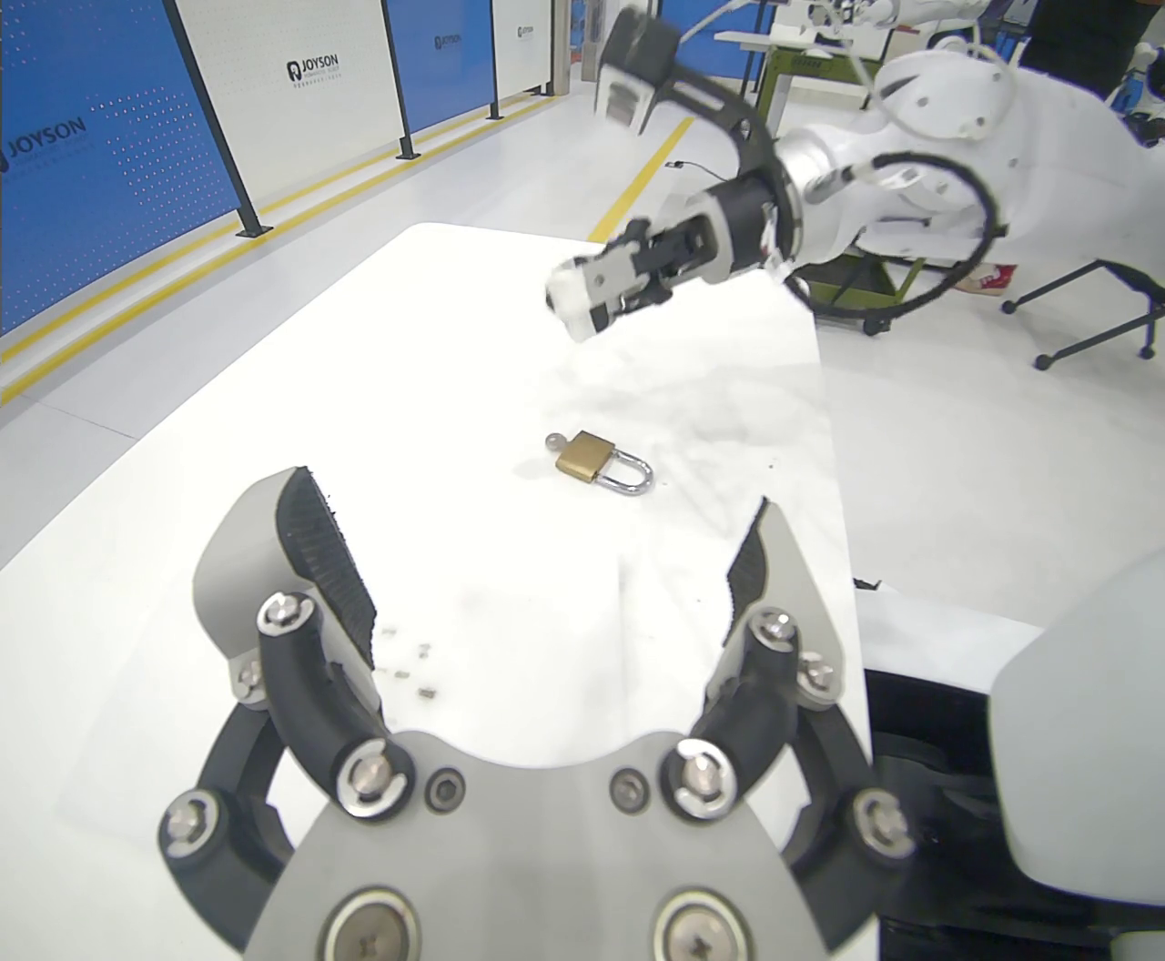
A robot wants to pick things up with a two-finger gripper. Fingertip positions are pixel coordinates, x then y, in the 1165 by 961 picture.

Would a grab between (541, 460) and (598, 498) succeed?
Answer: No

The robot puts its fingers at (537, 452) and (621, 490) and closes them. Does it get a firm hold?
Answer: Yes

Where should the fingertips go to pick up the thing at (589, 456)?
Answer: [[557, 446], [616, 473]]

